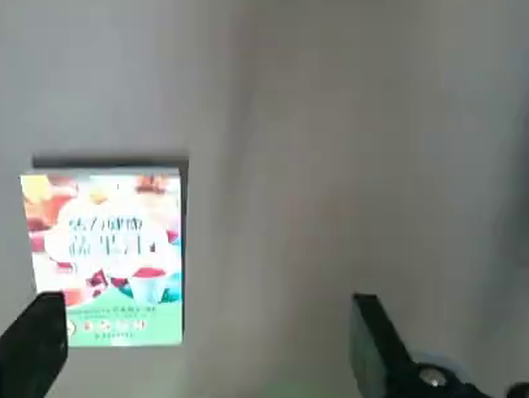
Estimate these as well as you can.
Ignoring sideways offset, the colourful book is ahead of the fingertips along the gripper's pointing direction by 407 mm.
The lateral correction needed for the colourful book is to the left.
